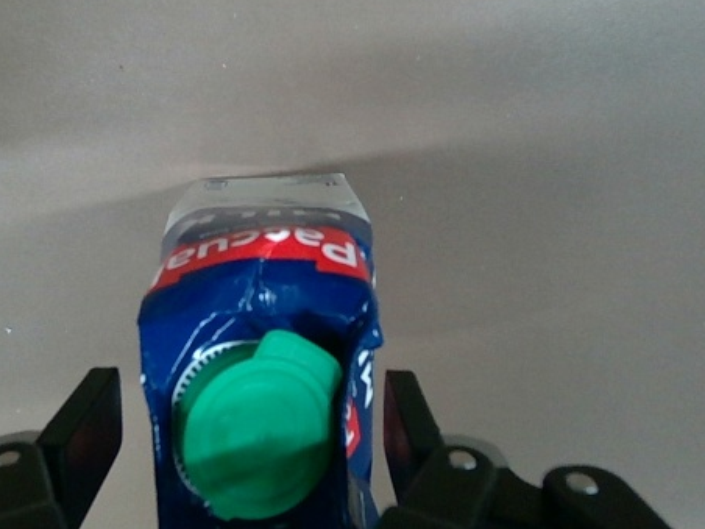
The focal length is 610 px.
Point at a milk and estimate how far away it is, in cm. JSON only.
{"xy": [261, 323], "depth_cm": 12.2}
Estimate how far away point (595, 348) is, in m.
0.326
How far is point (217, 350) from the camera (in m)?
0.120
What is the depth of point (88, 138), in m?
0.294
